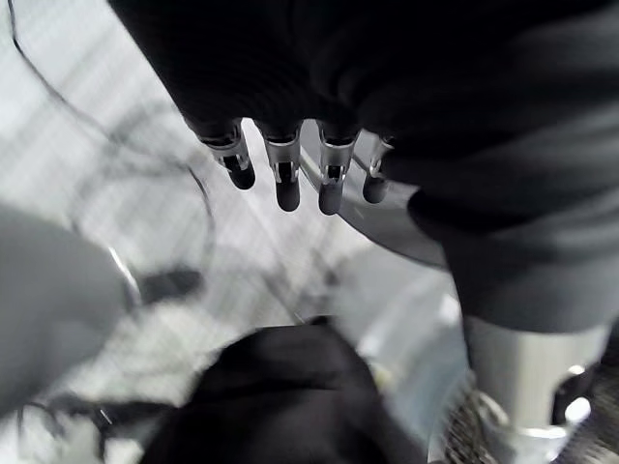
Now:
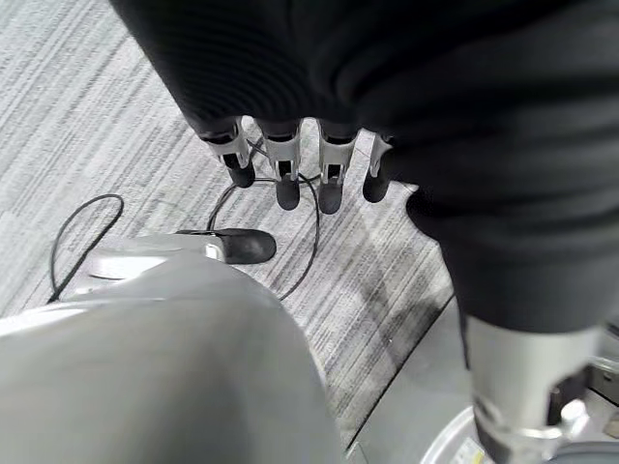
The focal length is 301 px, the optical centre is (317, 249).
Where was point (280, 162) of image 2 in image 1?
on the gripper
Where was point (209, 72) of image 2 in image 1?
on the gripper
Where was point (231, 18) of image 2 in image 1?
on the gripper
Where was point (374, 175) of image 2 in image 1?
on the gripper
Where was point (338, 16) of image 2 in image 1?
on the gripper
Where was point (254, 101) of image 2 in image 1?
on the gripper
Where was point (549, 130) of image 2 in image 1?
on the gripper
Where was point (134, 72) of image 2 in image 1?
out of view
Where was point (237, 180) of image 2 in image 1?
on the gripper
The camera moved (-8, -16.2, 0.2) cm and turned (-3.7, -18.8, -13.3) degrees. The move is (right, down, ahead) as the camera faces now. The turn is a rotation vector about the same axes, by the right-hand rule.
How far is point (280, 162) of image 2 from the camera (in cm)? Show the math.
Match in image 1: it moves with the camera, so can't triangulate
Depth ≈ 15.0 cm
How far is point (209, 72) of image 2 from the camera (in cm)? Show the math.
Match in image 1: it moves with the camera, so can't triangulate
Depth ≈ 7.2 cm
